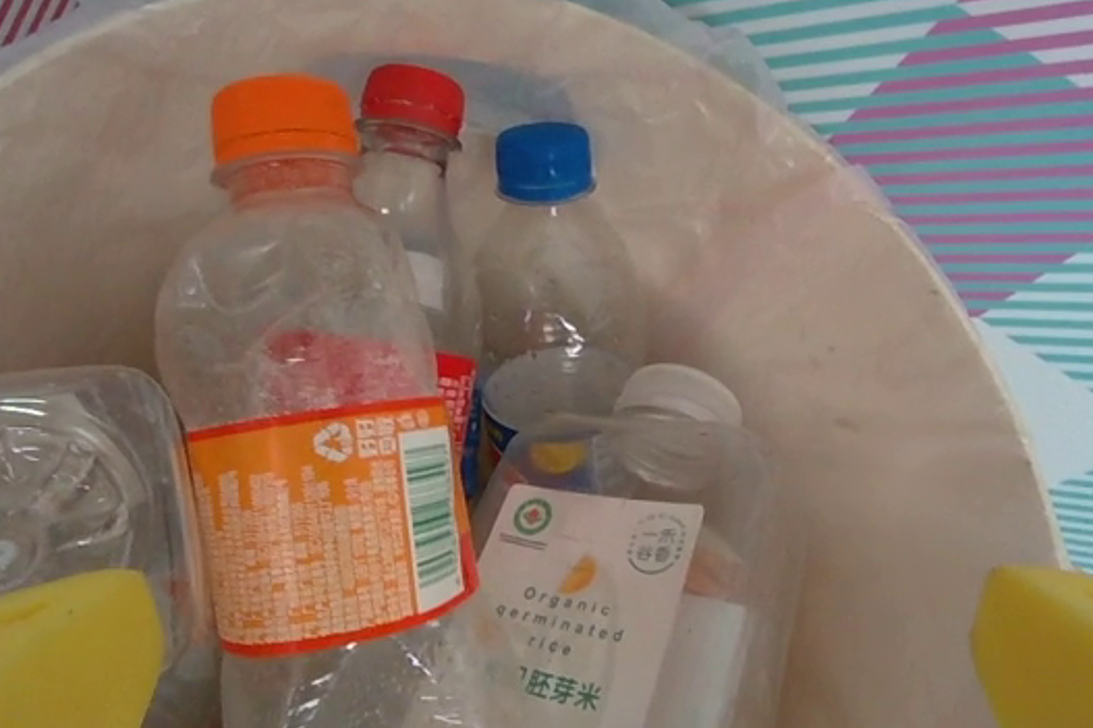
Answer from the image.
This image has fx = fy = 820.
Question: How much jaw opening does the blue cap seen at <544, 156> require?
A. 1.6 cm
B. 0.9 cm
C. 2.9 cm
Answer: C

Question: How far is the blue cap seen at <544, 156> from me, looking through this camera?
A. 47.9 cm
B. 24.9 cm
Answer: B

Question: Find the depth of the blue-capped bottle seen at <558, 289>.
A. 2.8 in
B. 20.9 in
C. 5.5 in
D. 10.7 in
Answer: D

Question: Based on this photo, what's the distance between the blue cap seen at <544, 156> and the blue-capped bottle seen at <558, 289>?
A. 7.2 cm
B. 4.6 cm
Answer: B

